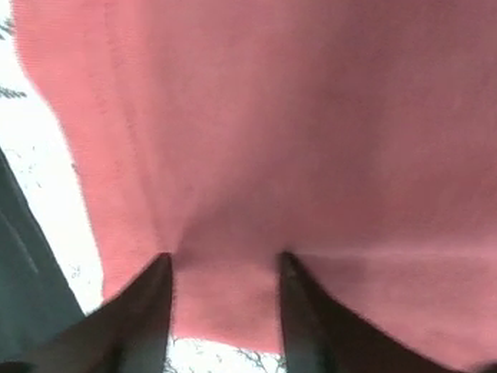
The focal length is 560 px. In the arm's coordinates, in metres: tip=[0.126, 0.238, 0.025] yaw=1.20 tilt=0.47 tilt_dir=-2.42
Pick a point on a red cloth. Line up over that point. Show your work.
Red cloth: pixel (396, 63)
Spot straight below the gripper: (229, 257)
Gap right in the picture ≈ 0.033 m
Gap up in the picture ≈ 0.061 m
Picture right, in the arm's axes = (cos(yaw), sin(yaw)) = (cos(1.20), sin(1.20)) = (0.362, 0.932)
Picture up, in the arm's axes = (-sin(yaw), cos(yaw)) = (-0.932, 0.362)
Move = gap right × picture right + gap up × picture up = 0.033 × (0.362, 0.932) + 0.061 × (-0.932, 0.362) = (-0.045, 0.053) m
Goal = tip + move = (0.126, 0.238) + (-0.045, 0.053) = (0.081, 0.291) m
Length of the move = √((-0.045)² + 0.053²) = 0.070 m
Lined up already (within 0.02 m)? 0.070 ≥ 0.02, so no
